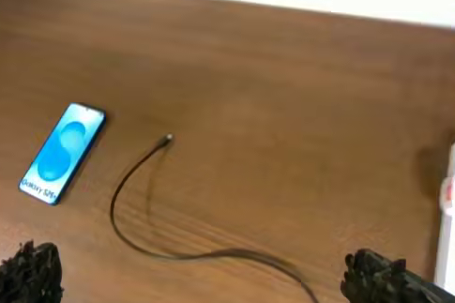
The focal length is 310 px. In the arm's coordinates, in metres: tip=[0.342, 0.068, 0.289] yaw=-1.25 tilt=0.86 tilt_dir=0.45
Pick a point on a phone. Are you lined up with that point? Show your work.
Phone: at (55, 164)
Where the gripper would land, going straight down: (245, 281)
Offset right in the picture ~ -0.278 m
Offset up in the picture ~ 0.161 m
Picture right, in the arm's axes = (cos(yaw), sin(yaw)) = (cos(-1.25), sin(-1.25)) = (0.315, -0.949)
Picture up, in the arm's axes = (-sin(yaw), cos(yaw)) = (0.949, 0.315)
Move = offset right * picture right + offset up * picture up = -0.278 * (0.315, -0.949) + 0.161 * (0.949, 0.315) = (0.065, 0.315) m
New position = tip + move = (0.342, 0.068) + (0.065, 0.315) = (0.407, 0.383) m
Distance to move = sqrt(0.065**2 + 0.315**2) = 0.322 m
Lined up (within 0.02 m)? 0.322 >= 0.02, so no
